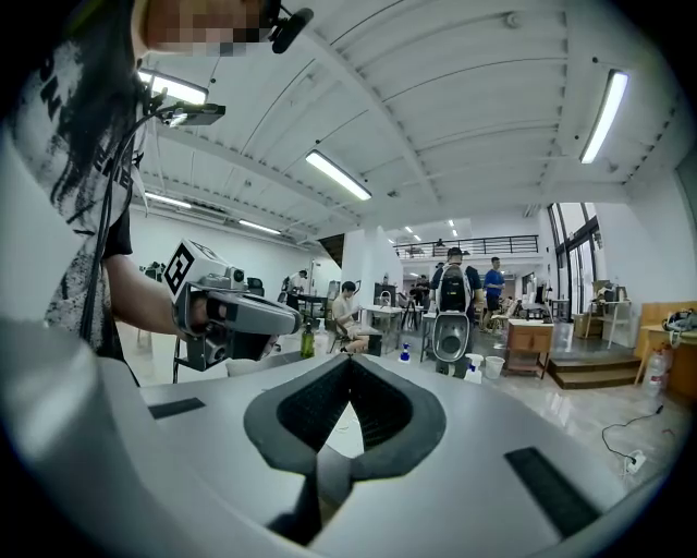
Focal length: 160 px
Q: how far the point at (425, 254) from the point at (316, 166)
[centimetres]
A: 547.5 centimetres
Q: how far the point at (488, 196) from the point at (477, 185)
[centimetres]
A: 31.6 centimetres
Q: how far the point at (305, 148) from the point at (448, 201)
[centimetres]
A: 255.0 centimetres
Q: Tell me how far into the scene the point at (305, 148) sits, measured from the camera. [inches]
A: 74.4 inches
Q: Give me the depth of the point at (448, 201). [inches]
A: 104.3 inches
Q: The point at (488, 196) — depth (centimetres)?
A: 220.4 centimetres
